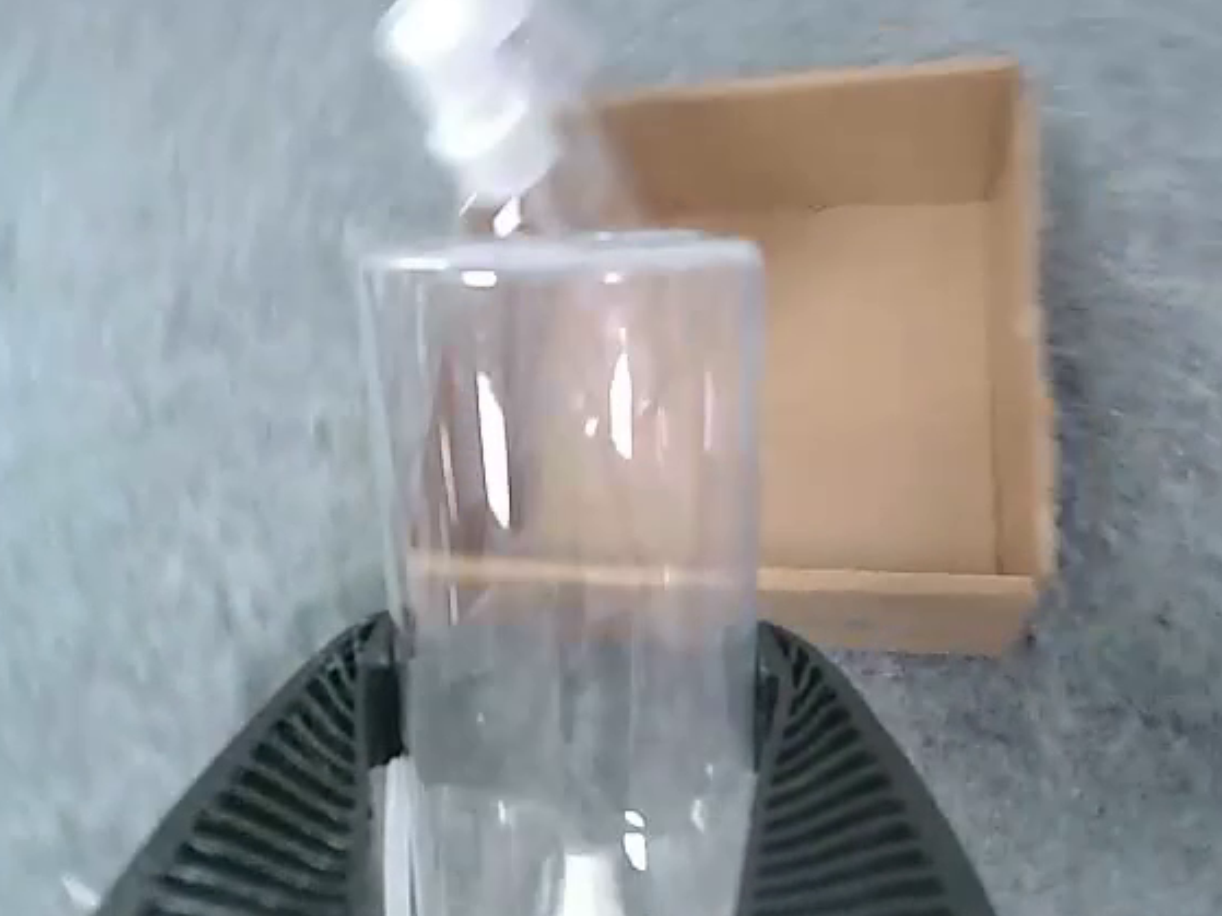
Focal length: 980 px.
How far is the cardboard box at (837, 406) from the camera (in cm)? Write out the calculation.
True span ≈ 17.0 cm
Endpoints: (814, 71), (855, 646)
Apparent span = √((855 − 814)² + (646 − 71)²) = 576 px
Distance = focal length × true span / apparent span = 980 × 17.0 / 576 = 28.9 cm
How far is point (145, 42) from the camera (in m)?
0.515
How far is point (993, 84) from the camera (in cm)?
28.1
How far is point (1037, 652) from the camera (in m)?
0.264
